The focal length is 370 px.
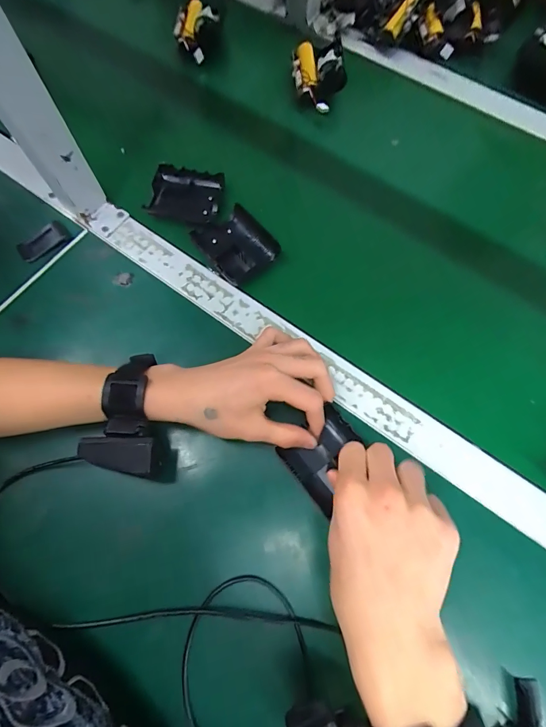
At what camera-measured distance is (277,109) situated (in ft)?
2.281

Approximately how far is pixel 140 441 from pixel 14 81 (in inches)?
11.60

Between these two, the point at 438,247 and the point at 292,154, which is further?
the point at 292,154

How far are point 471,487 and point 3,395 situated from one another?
407 mm

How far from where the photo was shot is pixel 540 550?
31.6 centimetres

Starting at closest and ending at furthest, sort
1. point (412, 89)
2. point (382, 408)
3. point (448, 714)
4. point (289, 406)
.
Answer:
point (448, 714) < point (289, 406) < point (382, 408) < point (412, 89)

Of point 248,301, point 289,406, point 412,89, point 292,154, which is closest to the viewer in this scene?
point 289,406

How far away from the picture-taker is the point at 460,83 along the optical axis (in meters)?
0.528

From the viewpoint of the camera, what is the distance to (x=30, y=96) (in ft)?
0.965

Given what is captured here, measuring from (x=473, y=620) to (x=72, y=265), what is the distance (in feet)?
1.708

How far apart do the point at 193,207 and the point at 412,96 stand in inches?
17.38

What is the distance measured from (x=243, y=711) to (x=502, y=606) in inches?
9.03

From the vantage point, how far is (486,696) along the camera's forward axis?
0.953 feet

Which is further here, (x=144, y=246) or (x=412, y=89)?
(x=412, y=89)

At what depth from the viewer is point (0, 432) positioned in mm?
316

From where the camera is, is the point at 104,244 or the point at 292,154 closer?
the point at 104,244

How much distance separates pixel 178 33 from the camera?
0.520m

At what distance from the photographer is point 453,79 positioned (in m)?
0.526

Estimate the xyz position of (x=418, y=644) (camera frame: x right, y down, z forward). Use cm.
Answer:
(8.1, 15.7, 20.5)

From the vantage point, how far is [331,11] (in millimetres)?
545

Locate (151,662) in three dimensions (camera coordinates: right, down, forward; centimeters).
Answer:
(-10.3, 25.3, 31.1)

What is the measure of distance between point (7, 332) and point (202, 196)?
0.841 feet

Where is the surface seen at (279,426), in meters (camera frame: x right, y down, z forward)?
(0.006, 0.053, 0.310)
